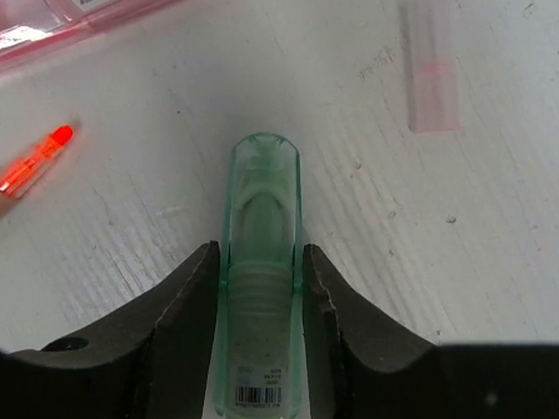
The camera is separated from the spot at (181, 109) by 5.8 in.
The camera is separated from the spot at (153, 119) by 5.8 in.
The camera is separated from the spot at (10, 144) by 5.7 in.
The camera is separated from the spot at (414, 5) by 5.8 in.
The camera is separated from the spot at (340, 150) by 5.9 in.
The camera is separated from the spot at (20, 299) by 5.9 in.
